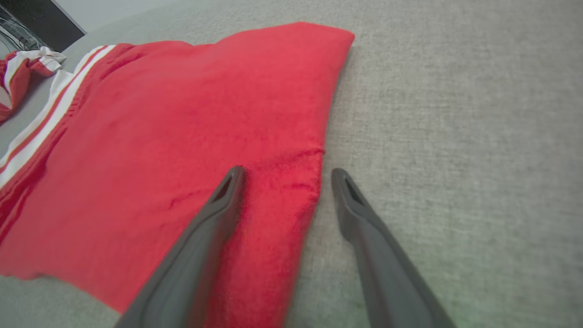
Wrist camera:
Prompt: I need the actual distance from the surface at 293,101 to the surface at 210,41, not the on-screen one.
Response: 5.0 inches

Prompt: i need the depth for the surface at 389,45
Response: 5.0 inches

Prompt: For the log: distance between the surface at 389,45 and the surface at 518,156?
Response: 3.3 inches

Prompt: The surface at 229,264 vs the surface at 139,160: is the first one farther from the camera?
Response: no

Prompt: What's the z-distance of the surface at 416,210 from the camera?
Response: 3.2 inches

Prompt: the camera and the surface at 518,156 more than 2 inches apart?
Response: yes

